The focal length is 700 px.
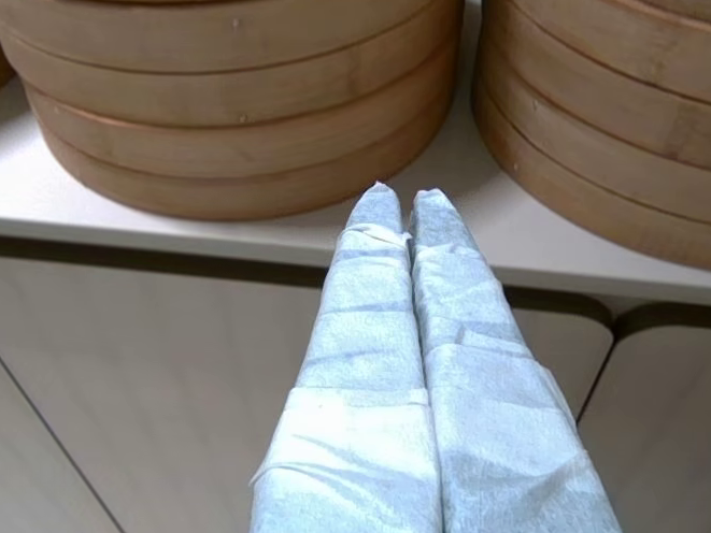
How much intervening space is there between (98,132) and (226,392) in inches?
9.23

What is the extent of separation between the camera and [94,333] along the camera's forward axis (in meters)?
0.481

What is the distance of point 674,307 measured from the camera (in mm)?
386

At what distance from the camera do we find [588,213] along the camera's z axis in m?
0.370

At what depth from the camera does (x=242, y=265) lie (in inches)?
16.15

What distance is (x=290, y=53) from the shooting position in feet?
1.038

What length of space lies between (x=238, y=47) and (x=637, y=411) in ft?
1.101

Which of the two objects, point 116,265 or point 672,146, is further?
point 116,265

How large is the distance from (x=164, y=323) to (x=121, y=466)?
289 mm

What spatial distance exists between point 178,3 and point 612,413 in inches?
14.27

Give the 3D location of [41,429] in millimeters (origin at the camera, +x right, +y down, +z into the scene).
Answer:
(-283, 147, 632)

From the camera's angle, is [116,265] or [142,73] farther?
[116,265]

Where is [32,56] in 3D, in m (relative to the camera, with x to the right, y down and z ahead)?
(-0.159, -0.103, 0.338)

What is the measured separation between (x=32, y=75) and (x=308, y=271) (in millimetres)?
179

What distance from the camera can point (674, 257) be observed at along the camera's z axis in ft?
1.185

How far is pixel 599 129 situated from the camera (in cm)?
33.4

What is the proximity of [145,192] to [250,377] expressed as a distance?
0.170 metres

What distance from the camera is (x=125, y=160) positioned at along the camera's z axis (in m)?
0.367

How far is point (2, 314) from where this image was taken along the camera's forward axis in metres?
0.478

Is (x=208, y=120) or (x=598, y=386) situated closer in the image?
(x=208, y=120)

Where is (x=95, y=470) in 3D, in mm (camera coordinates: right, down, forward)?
(-258, 202, 695)
